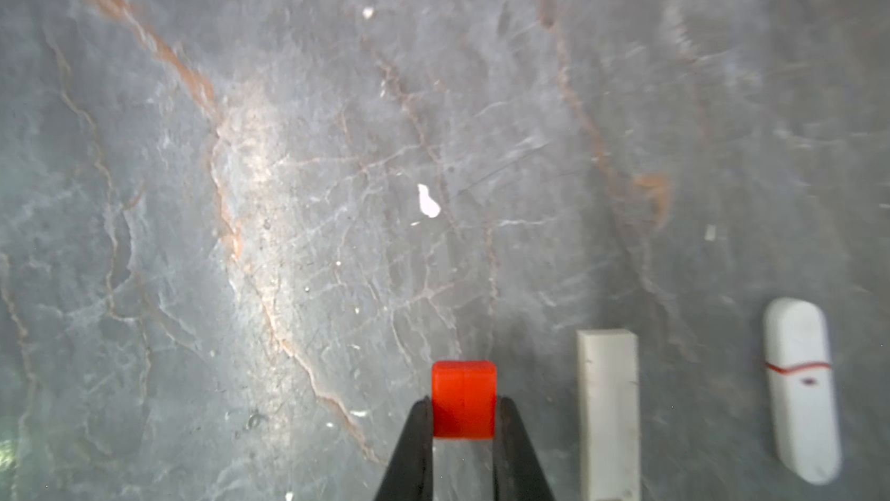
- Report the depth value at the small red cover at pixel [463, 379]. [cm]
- 9.1 cm from the camera.
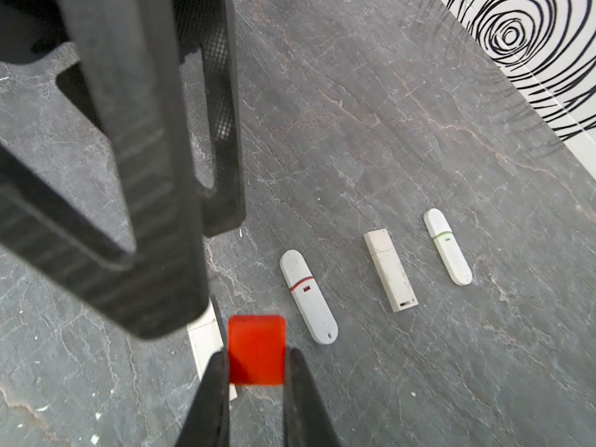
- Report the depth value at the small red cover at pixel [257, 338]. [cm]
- 9.1 cm from the camera.
